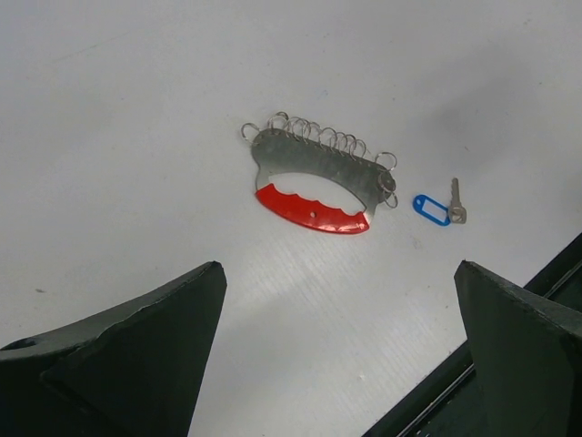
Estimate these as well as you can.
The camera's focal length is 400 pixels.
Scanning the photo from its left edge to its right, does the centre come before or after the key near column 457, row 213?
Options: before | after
before
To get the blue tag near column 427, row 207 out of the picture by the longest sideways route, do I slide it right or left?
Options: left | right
left
